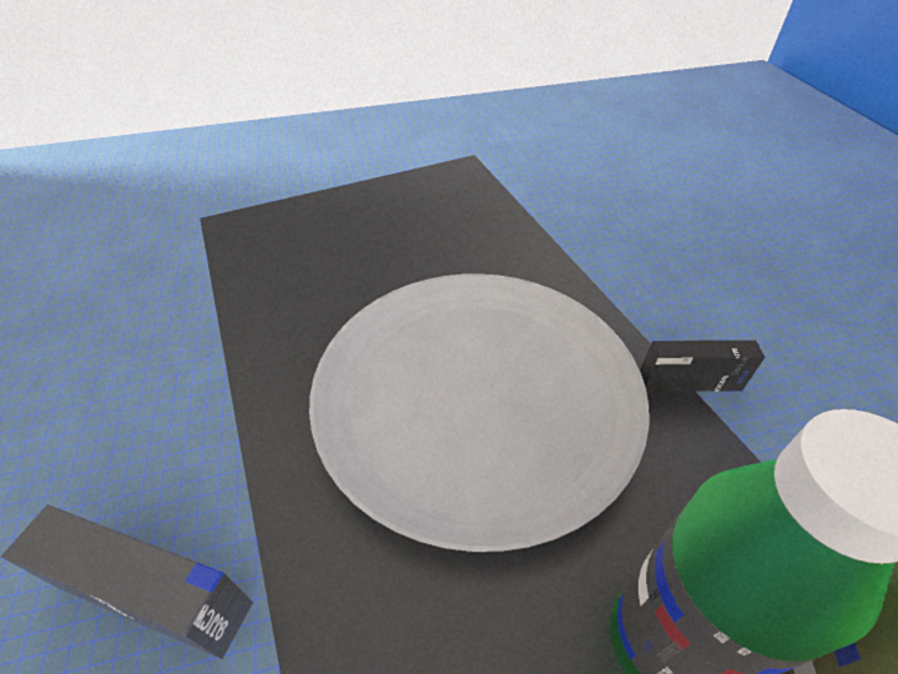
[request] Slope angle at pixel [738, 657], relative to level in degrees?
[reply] 90 degrees.
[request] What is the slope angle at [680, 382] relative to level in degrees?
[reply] 90 degrees.
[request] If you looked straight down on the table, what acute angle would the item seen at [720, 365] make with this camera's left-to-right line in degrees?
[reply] 0 degrees.
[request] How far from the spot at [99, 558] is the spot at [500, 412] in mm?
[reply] 194 mm.
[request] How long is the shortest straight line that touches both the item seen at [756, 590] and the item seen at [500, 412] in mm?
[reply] 28 mm.
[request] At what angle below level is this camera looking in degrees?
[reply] 48 degrees.
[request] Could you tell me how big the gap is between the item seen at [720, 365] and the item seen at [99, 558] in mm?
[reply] 231 mm.
